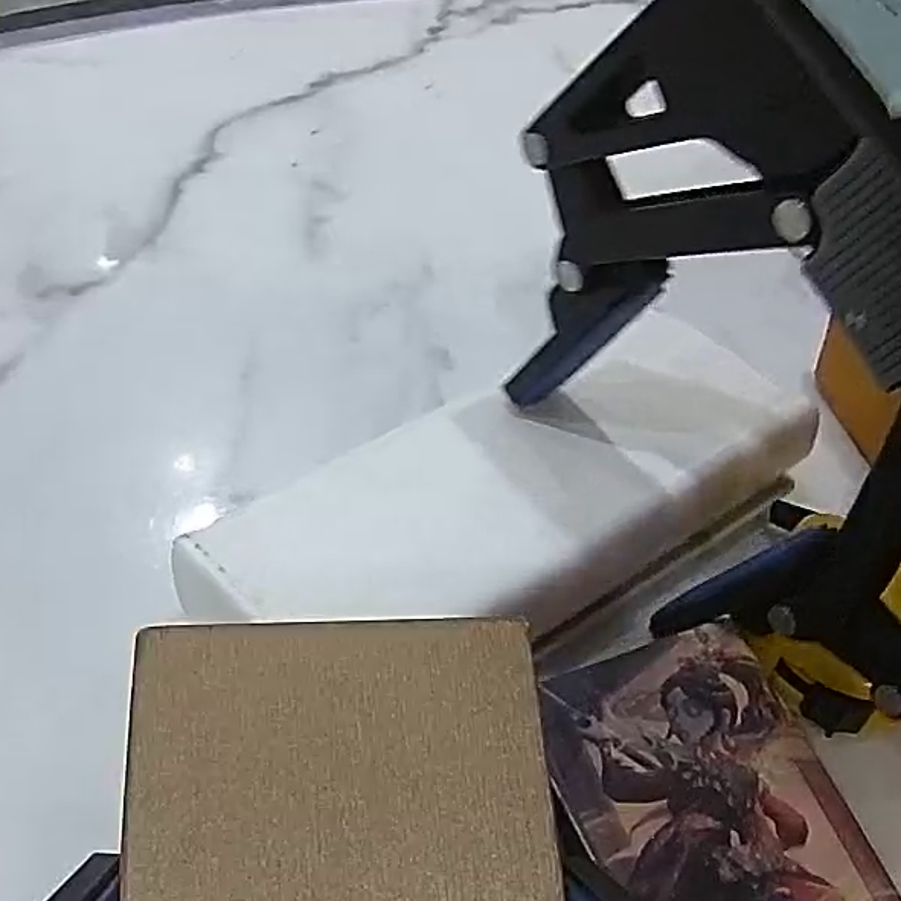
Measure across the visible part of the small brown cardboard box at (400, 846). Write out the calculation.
Physical span ≈ 5.3 cm
Edges: (122, 852), (554, 843)
Span in pixels = √((554 − 122)² + (852 − 843)²) = 432 px
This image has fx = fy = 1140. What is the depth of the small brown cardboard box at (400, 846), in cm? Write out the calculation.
Distance = focal length × physical span ÷ span in pixels = 1140 × 5.3 ÷ 432 = 14.0 cm
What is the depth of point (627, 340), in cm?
28.2
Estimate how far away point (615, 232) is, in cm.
20.9
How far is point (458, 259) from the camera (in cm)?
34.2
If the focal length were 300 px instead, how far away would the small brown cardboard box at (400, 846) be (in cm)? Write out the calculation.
Distance = focal length × physical span ÷ span in pixels = 300 × 5.3 ÷ 432 = 3.7 cm
